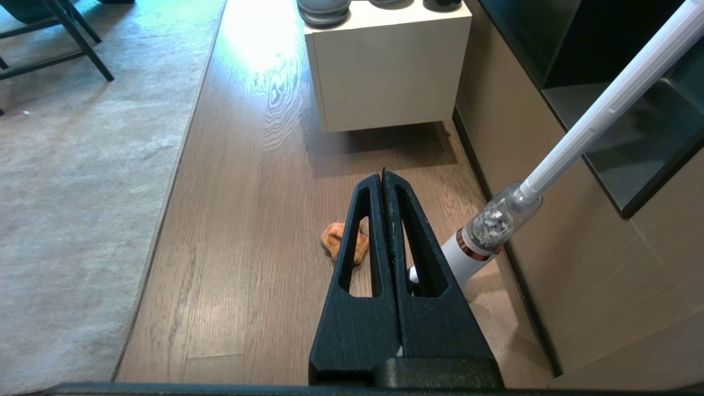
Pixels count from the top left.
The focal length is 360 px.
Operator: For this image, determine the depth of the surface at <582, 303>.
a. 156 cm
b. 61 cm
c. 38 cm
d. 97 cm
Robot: b
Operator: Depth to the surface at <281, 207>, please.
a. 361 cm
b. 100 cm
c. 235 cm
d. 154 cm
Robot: b
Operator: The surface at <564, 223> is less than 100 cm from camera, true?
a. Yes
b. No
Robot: a
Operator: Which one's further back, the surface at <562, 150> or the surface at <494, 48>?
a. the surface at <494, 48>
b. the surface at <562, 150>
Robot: a
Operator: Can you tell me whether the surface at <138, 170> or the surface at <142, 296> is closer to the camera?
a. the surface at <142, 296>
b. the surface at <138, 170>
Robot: a
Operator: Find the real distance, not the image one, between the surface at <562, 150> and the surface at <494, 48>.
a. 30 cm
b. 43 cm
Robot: b
